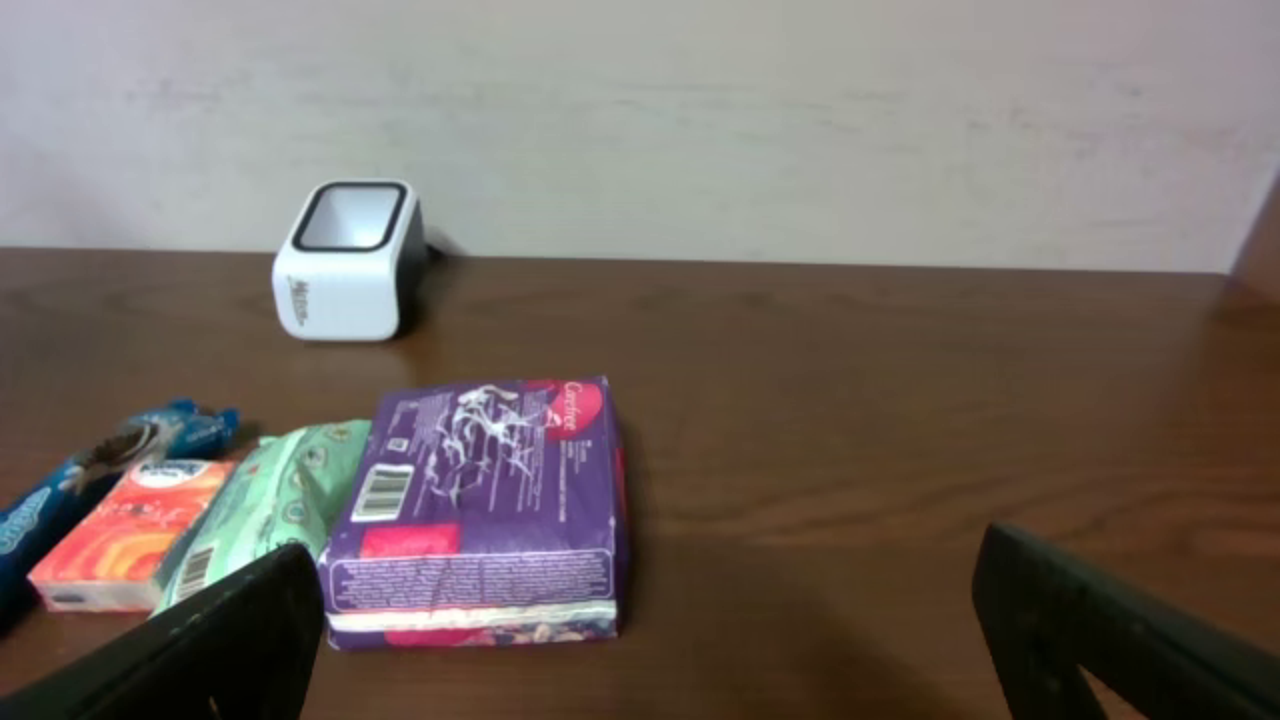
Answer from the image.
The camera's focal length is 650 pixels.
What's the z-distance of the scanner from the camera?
About 0.448m
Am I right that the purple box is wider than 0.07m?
Yes
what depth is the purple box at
About 0.257m
